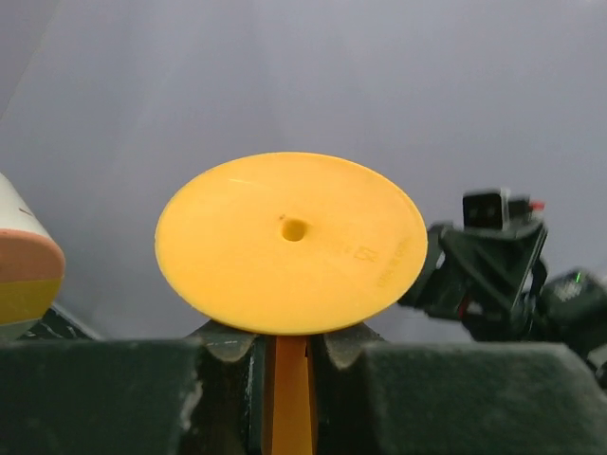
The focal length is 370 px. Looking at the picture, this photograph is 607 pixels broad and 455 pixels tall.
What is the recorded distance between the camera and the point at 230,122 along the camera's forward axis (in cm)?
61.0

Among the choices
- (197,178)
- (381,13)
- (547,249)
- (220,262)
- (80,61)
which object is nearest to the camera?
(220,262)

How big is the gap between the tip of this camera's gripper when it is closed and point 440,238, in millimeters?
150

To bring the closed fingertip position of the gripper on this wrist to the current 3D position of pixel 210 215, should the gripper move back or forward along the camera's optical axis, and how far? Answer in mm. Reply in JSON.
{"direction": "back", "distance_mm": 45}

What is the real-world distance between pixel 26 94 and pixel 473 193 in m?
0.771

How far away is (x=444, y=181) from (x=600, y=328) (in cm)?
30.5

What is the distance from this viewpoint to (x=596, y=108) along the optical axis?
0.531m

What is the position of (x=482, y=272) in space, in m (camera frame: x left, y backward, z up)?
(-0.138, -0.274, -0.031)

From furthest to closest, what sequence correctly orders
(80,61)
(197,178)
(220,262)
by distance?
(80,61) > (197,178) > (220,262)

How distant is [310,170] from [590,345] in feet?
1.162

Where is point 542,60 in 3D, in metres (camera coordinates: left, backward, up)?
(-0.351, -0.522, 0.242)

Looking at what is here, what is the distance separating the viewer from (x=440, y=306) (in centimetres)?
31.0

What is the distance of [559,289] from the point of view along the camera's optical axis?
0.339m

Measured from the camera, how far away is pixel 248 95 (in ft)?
1.948

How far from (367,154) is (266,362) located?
530mm

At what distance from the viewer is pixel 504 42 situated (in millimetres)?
522

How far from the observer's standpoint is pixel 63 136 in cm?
67.6

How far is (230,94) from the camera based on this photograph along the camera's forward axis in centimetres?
59.9

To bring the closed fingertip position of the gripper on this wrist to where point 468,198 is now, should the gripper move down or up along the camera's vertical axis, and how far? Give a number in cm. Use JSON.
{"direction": "up", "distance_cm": 5.2}

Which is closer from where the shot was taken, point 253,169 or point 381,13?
point 253,169

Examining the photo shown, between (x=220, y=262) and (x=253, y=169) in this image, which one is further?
(x=253, y=169)

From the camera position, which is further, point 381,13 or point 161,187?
point 161,187

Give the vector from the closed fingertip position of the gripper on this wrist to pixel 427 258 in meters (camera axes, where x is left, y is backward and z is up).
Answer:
(-0.120, -0.186, -0.007)

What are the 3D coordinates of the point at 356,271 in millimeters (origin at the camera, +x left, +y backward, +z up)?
(-15, -92, -10)

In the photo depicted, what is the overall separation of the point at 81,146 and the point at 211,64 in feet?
0.954

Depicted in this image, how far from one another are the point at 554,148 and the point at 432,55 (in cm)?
23.1

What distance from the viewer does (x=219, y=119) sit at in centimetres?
61.2
